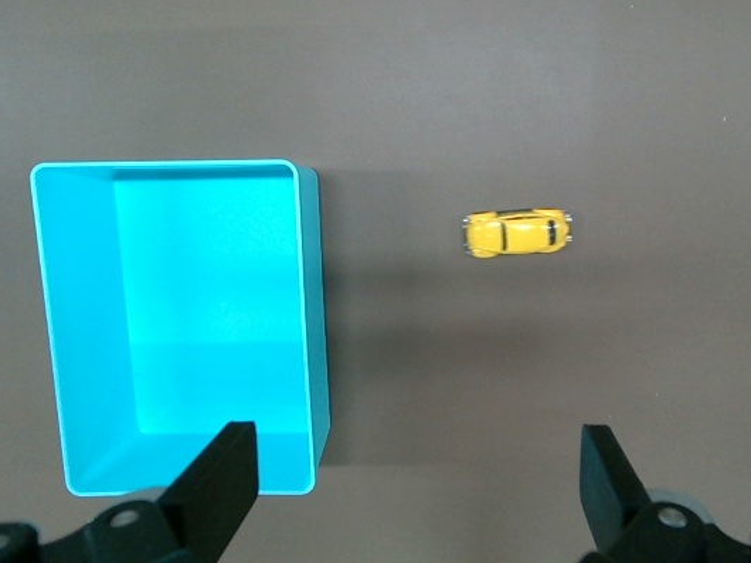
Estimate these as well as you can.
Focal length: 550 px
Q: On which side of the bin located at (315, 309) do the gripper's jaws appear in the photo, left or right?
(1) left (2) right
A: (2)
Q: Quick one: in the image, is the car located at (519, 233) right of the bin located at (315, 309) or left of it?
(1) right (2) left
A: (1)
